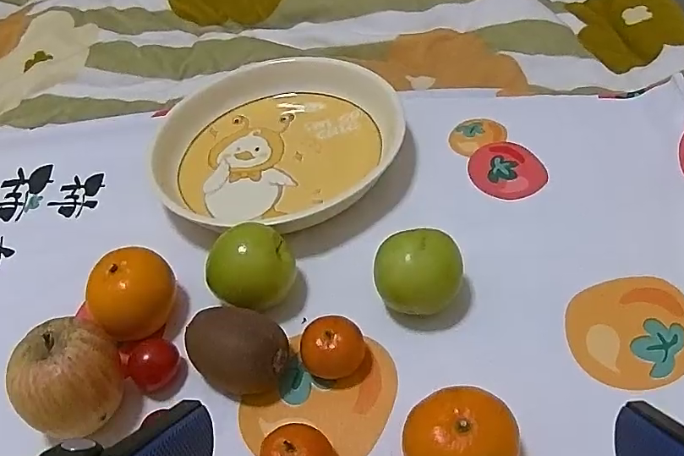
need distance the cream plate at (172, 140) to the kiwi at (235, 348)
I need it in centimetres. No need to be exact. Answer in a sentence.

The distance of the cream plate from the kiwi is about 22cm.

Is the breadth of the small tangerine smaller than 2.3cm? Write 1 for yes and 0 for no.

0

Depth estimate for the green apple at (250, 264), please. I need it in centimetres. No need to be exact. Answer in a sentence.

The image puts the green apple at (250, 264) at a depth of 36cm.

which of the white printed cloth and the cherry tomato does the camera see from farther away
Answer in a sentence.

Between the white printed cloth and the cherry tomato, the object deeper in the scene is the white printed cloth.

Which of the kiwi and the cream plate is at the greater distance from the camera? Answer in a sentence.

Of the pair the kiwi and the cream plate, the one farther out is the cream plate.

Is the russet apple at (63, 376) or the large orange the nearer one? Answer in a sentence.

Between the russet apple at (63, 376) and the large orange, the one closer to the camera is the russet apple.

